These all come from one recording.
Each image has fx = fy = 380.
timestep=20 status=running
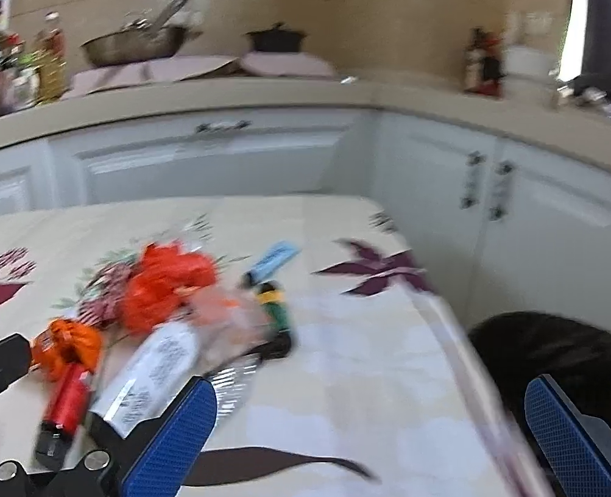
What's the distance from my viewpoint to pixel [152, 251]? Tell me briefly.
29.3 cm from the camera.
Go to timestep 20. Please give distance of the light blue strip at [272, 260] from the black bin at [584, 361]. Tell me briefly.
~41.4 cm
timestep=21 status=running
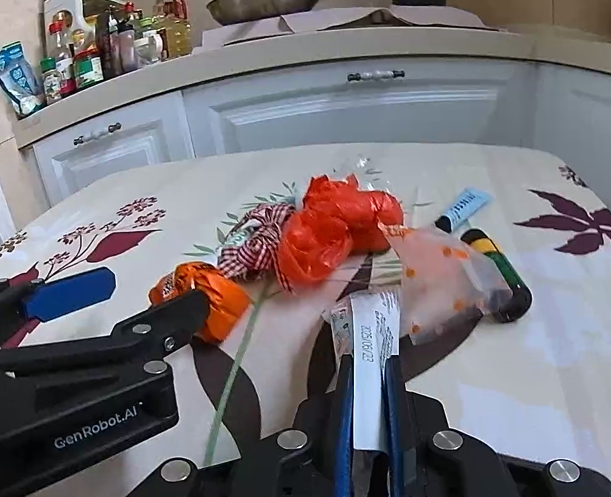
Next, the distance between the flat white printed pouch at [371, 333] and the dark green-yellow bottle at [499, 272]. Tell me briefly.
That's roughly 8.6 cm.
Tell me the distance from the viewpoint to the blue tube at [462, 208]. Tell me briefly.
26.4 cm, roughly.
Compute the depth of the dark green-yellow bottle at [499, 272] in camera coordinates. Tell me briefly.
About 16.9 cm from the camera.
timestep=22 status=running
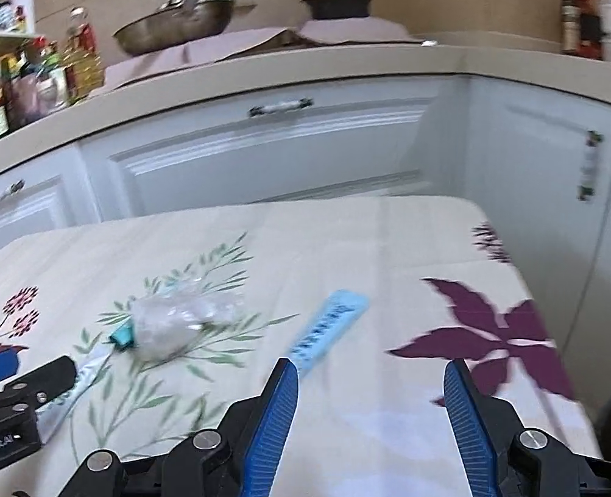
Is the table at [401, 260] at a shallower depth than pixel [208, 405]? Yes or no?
No.
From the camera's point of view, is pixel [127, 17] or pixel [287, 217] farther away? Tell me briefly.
That's pixel [127, 17].
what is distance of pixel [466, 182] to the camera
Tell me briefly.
Approximately 84.0 cm.
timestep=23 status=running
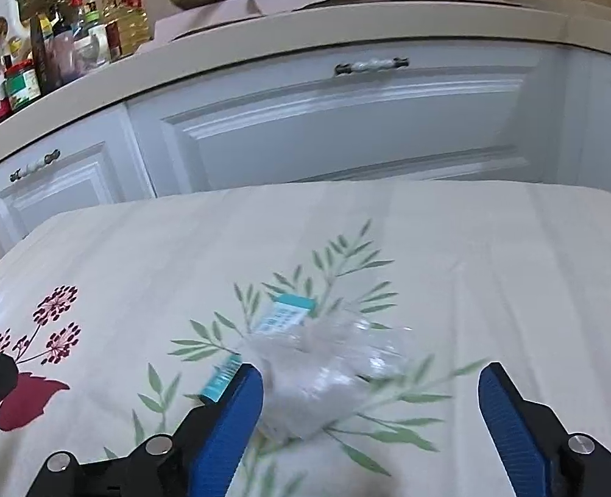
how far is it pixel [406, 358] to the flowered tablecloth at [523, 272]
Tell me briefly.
Estimated: 10.1 cm.
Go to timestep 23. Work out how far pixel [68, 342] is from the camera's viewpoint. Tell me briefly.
Estimated at 24.1 cm.
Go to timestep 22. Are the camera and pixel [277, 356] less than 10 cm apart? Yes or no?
No.
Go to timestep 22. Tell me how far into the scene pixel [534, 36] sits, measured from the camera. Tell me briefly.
It's about 74.9 cm away.
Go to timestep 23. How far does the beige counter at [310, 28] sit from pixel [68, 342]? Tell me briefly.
Estimated: 50.3 cm.
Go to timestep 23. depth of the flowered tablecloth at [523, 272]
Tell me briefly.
Looks like 20.8 cm.
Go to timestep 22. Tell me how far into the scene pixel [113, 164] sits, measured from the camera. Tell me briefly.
Roughly 64.5 cm.
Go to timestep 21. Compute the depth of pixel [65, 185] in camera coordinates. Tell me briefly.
About 73.7 cm.
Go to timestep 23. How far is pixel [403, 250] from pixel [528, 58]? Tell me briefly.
Roughly 58.0 cm in a straight line.
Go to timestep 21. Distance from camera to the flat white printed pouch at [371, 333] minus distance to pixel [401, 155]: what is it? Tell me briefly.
Looks like -30.8 cm.
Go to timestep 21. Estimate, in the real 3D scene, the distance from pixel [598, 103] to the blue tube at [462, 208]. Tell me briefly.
Looks like 60.8 cm.
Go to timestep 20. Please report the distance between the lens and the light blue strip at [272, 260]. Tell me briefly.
35.4 cm, roughly.
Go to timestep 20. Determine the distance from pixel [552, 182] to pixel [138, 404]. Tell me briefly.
Approximately 66.4 cm.
